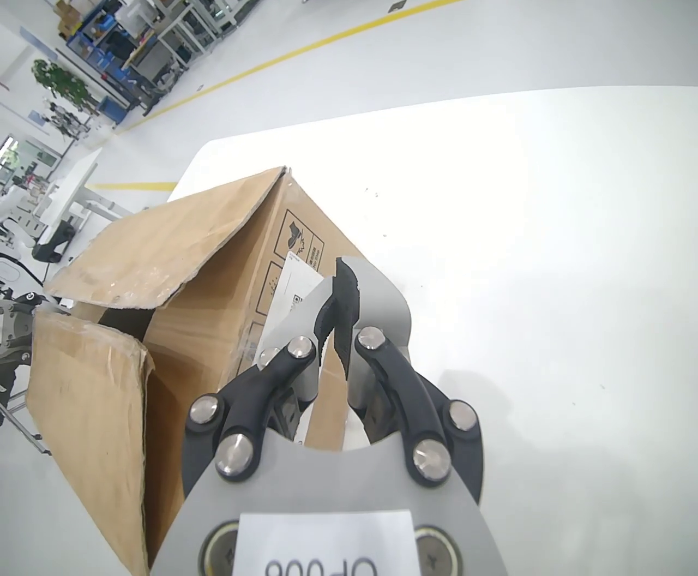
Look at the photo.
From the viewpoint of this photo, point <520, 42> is 1.112 m away.
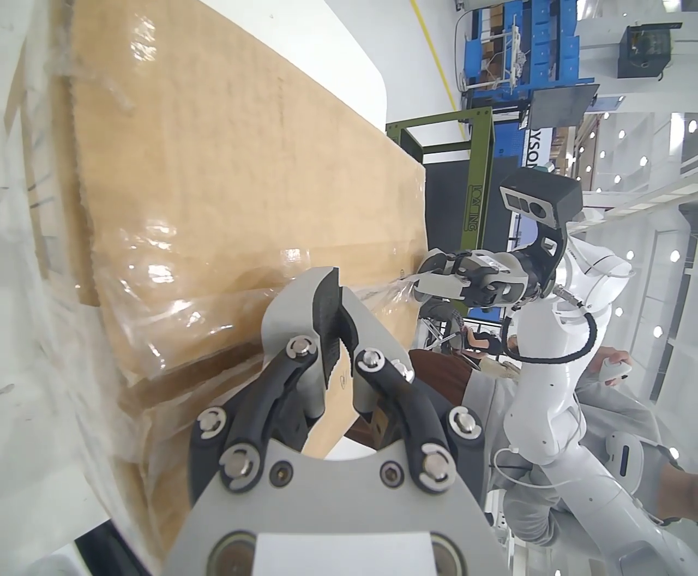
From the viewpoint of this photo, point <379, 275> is 0.231 m away.
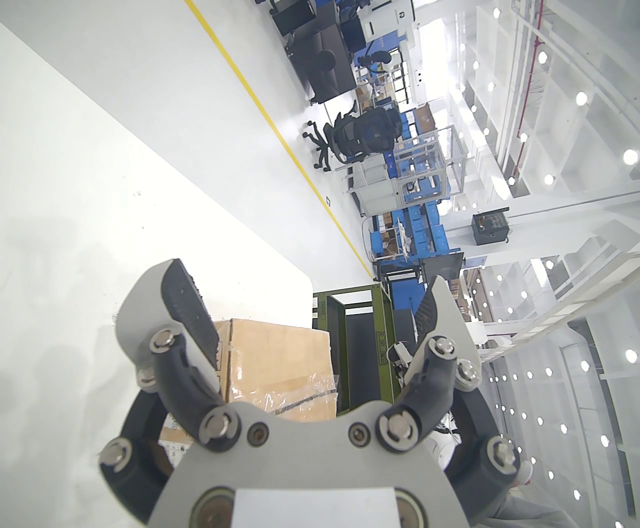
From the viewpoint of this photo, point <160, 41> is 1.164 m away.
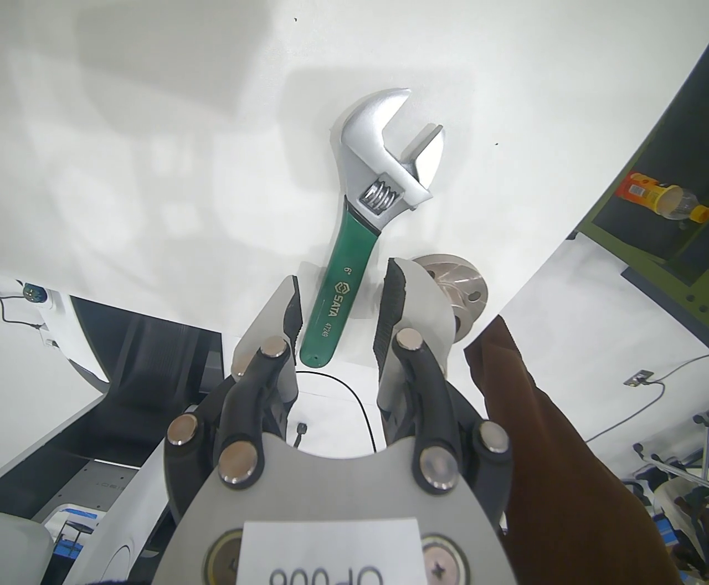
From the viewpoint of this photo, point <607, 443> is 1.589 m away.
